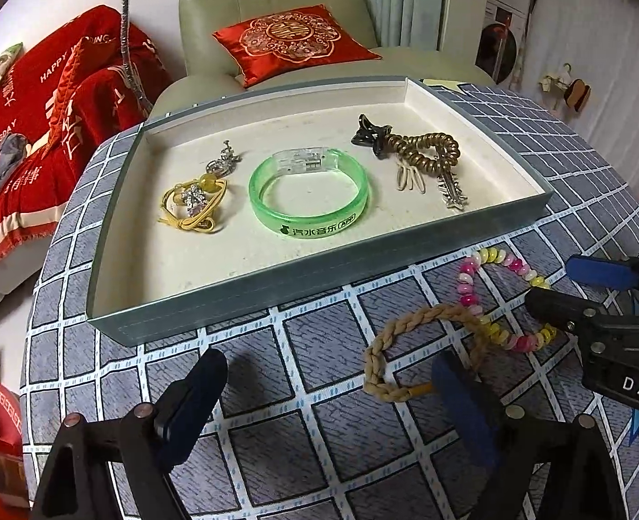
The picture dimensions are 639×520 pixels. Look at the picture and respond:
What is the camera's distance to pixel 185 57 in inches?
30.38

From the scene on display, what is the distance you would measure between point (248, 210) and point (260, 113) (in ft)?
0.452

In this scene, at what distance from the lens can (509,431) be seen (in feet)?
0.184

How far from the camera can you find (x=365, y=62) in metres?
0.664

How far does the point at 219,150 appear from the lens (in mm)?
226

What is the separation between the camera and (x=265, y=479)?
0.090m

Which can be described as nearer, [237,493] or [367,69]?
[237,493]

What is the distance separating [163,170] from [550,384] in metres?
0.324

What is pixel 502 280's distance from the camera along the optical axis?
14.3 centimetres

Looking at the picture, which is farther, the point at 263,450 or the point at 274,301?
the point at 274,301

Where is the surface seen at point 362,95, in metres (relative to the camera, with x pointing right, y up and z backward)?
(0.045, 0.179, -0.266)

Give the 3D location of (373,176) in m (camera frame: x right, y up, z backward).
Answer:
(0.038, 0.060, -0.193)

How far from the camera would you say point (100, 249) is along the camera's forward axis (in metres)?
0.125

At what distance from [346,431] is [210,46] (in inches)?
43.96

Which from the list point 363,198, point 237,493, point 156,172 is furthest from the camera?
point 156,172

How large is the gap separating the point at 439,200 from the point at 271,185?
0.117 metres

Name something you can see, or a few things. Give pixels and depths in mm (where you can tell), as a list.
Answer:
- bronze spiral tie [424, 149]
- green bangle [308, 191]
- braided band [416, 351]
- tray [279, 278]: 118 mm
- bracelet [498, 300]
- red cushion [297, 39]: 644 mm

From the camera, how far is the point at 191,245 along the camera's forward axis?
0.162 metres
